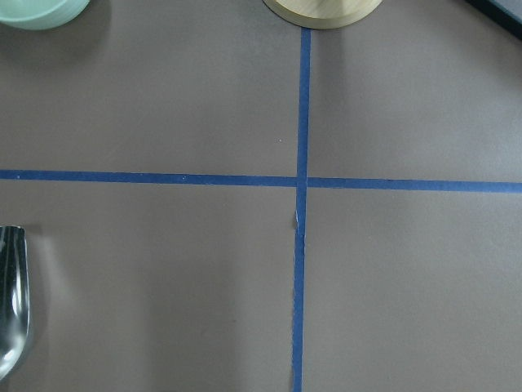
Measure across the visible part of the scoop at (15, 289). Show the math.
Physical size: about 13.3 cm
Endpoints: (15, 226), (15, 367)
Size in the image = 367 - 226 = 141 px
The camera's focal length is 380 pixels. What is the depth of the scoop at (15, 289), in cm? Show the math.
Distance from the camera = focal length * physical size / size in the image = 380 * 13.3 / 141 = 35.8 cm
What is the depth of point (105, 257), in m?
0.378
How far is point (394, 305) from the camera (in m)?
0.369
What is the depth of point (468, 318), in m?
0.367
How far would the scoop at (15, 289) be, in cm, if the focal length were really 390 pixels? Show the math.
Distance from the camera = focal length * physical size / size in the image = 390 * 13.3 / 141 = 36.8 cm
